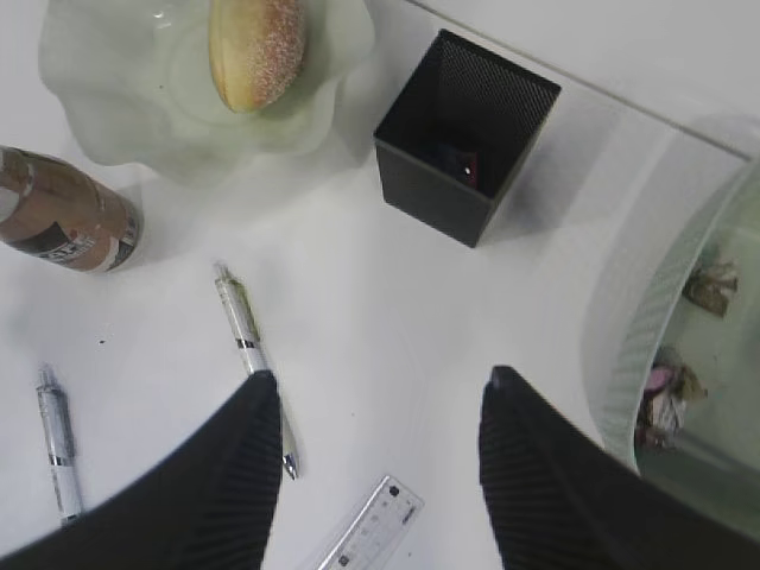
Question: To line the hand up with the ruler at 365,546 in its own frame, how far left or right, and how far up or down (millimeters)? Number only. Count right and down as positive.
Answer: (-5, 232)

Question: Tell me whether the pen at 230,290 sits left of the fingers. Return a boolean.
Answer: true

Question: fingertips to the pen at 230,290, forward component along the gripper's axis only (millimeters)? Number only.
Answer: 249

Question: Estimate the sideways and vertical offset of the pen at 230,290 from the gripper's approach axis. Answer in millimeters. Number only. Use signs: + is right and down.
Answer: (-93, 105)

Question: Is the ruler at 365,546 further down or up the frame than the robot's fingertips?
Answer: down

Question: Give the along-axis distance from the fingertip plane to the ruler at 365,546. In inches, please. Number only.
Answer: 6.0

